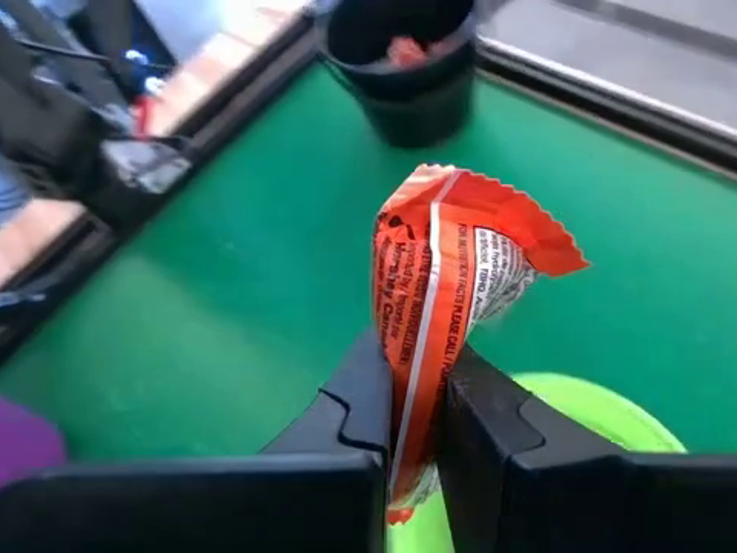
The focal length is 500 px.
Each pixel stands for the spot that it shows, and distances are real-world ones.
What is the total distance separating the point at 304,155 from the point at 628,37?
1.482m

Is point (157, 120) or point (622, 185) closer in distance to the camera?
point (622, 185)

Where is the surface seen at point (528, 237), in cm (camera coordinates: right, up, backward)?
(2.9, 0.7, -8.9)

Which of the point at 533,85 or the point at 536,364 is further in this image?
the point at 533,85

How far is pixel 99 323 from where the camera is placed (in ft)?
1.693

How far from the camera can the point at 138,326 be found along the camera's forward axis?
500mm

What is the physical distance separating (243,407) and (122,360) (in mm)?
149

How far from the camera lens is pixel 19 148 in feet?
1.401

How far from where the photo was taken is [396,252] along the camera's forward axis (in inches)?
3.31

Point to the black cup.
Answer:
[401,57]

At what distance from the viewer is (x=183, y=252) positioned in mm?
529

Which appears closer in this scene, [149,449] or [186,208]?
[149,449]

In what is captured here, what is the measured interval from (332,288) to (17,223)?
453 millimetres

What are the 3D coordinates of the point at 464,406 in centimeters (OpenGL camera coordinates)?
(1.4, -1.9, -7.3)

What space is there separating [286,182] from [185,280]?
146 millimetres

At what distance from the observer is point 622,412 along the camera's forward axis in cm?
24.8

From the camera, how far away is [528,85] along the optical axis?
499 mm

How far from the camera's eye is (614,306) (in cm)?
38.0

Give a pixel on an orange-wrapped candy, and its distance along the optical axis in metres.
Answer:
(442, 307), 0.080 metres
